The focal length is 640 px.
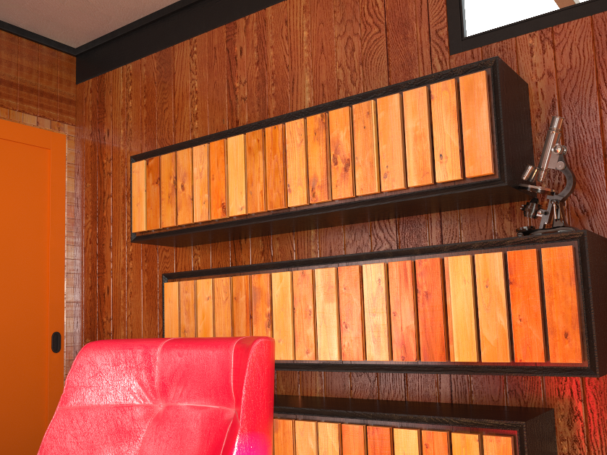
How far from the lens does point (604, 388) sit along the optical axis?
1935mm

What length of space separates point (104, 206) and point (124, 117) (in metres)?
0.48

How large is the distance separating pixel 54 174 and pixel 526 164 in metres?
2.52

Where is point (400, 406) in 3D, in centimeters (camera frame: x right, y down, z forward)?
(33, 60, 215)

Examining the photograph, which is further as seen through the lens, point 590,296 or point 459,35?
point 459,35

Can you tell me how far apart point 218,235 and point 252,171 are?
0.40 m

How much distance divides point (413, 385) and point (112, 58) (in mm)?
2383

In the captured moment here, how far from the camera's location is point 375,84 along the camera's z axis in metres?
2.51

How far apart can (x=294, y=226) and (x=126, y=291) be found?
120cm

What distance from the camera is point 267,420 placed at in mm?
1252

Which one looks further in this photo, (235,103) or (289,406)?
(235,103)

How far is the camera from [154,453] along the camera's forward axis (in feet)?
4.76

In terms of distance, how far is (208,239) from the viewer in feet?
9.12

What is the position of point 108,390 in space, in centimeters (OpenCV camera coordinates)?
(-46, 39, 150)

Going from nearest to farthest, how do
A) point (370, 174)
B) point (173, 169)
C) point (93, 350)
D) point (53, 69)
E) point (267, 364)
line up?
point (267, 364) → point (93, 350) → point (370, 174) → point (173, 169) → point (53, 69)

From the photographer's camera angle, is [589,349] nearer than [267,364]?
No

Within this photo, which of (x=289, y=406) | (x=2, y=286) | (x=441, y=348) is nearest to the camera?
(x=441, y=348)

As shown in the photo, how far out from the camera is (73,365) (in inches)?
59.3

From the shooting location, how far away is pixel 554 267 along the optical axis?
1.75 meters

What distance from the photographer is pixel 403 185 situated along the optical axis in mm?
2038

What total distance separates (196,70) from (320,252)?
116 cm

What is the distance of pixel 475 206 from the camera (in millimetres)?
2205

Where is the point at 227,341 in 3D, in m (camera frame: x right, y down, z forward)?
(-0.17, 0.26, 1.43)
